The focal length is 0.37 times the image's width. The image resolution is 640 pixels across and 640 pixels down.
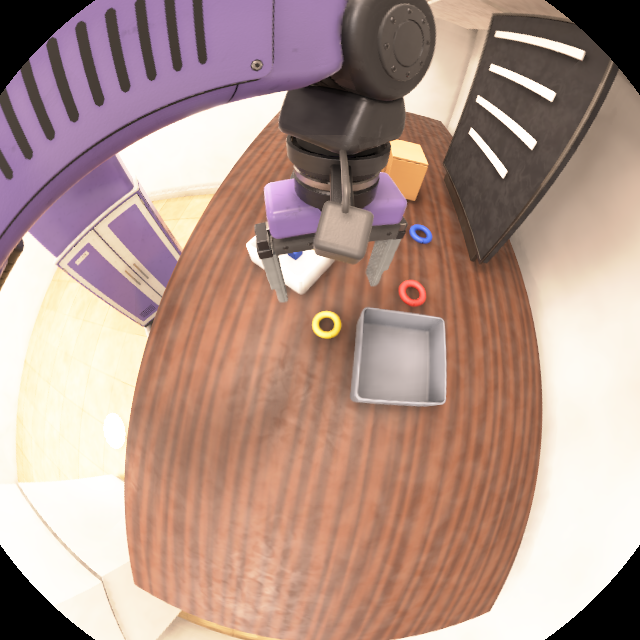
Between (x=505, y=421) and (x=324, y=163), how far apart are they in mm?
590

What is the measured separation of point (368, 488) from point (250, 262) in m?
0.54

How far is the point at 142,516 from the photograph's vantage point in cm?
28.8

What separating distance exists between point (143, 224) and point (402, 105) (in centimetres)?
107.4

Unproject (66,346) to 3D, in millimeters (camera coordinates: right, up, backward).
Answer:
(-2456, -257, -1316)

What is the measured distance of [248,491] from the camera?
0.34 metres

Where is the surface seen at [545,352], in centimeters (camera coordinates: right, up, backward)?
(69.8, -10.1, -48.7)

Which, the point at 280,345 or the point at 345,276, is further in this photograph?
the point at 345,276

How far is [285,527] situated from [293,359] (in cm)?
33.5

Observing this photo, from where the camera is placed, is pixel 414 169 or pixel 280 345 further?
pixel 414 169

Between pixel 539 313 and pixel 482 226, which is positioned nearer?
pixel 482 226

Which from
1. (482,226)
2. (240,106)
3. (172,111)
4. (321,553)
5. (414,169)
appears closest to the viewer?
(172,111)

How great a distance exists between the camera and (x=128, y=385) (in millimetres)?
1242

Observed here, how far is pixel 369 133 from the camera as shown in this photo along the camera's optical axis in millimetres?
94

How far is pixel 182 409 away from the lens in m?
0.40

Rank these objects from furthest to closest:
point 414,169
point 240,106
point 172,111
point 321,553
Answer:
point 240,106 > point 414,169 > point 321,553 > point 172,111

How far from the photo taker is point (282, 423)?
0.40 m

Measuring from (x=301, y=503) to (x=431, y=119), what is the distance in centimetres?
190.3

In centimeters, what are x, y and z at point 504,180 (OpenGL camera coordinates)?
(41.7, 31.5, -35.0)

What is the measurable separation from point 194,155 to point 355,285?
211.9 cm

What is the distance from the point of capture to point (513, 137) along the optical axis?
27.6 centimetres

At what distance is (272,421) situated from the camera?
15.59 inches

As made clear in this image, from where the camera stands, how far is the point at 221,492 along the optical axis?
1.105 feet
